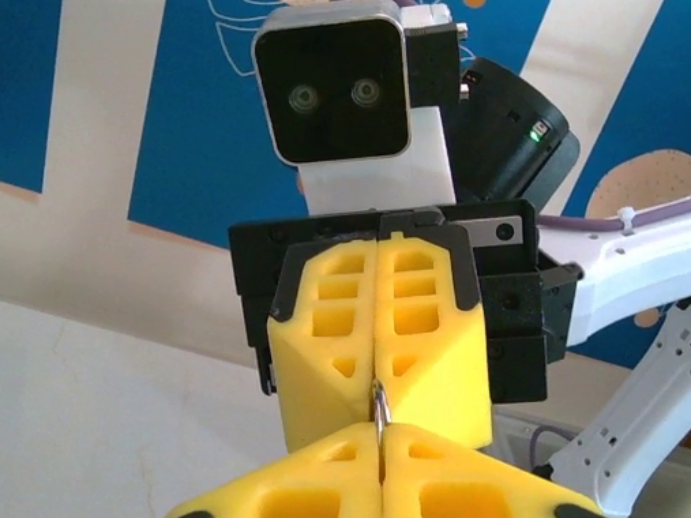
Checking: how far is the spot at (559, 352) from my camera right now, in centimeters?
Roughly 28.8 cm.
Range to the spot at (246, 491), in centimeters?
Maybe 7.0 cm.
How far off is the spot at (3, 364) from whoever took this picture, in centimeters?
It's about 60.6 cm away.
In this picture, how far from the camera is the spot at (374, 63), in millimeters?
It's 154 mm away.
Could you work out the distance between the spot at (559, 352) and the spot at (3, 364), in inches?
approx 23.2 in
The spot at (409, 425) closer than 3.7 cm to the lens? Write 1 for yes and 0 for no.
0
